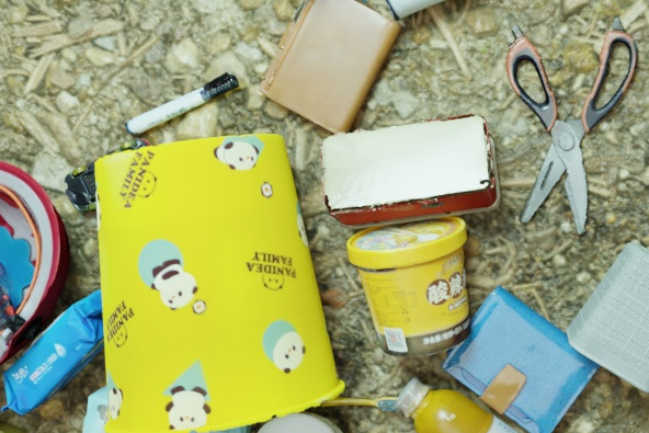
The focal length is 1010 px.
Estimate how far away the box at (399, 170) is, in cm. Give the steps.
Edges: (323, 186), (496, 162)
Actual size: about 17.2 cm
Apparent size = sqrt((496 - 323)^2 + (186 - 162)^2) = 175 px
Distance = focal length * actual size / apparent size = 1010 * 17.2 / 175 = 99.3 cm
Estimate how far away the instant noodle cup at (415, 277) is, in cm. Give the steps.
Edges: (413, 222), (413, 356)
Actual size: about 13.2 cm
Apparent size = 356 - 222 = 134 px
Distance = focal length * actual size / apparent size = 1010 * 13.2 / 134 = 99.5 cm
